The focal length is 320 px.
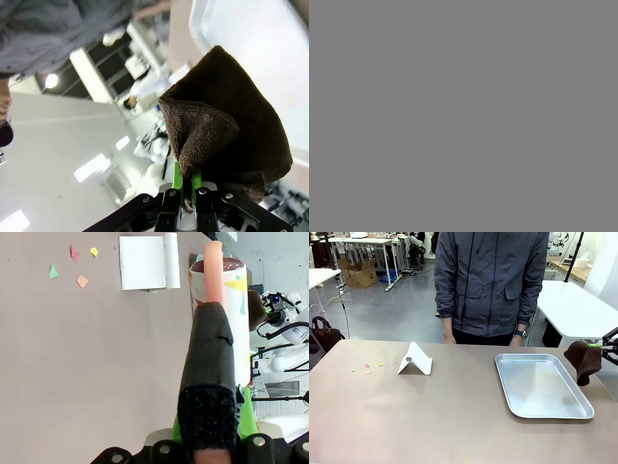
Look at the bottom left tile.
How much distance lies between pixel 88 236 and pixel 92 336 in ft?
0.533

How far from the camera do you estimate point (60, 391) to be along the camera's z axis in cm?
42.7

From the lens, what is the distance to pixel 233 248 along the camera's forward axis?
4.011m

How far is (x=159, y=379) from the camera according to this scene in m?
0.732

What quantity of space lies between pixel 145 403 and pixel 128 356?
123 millimetres

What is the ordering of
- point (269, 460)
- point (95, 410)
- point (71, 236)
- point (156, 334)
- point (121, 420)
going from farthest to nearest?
1. point (156, 334)
2. point (121, 420)
3. point (95, 410)
4. point (71, 236)
5. point (269, 460)

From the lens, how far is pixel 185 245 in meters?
0.941

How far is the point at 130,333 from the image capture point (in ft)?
2.001

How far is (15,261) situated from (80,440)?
27.1 cm

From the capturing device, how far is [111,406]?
54.6 cm

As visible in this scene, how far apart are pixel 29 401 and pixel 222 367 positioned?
0.325 m

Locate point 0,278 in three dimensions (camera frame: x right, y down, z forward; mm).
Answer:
(-179, -76, 329)

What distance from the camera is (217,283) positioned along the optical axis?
0.546ft

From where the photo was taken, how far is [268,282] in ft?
12.576

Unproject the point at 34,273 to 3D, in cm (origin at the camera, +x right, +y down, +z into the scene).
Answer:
(-15.5, -9.2, 37.9)

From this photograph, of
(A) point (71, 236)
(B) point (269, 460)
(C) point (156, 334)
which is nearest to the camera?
(B) point (269, 460)

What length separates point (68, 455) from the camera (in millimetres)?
432

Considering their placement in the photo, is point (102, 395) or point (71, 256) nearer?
point (71, 256)

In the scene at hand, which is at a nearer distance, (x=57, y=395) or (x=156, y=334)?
(x=57, y=395)

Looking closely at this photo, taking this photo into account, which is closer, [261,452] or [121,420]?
[261,452]

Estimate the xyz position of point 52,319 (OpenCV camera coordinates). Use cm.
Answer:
(-13.9, -3.7, 41.2)

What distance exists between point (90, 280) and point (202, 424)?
43.1 cm
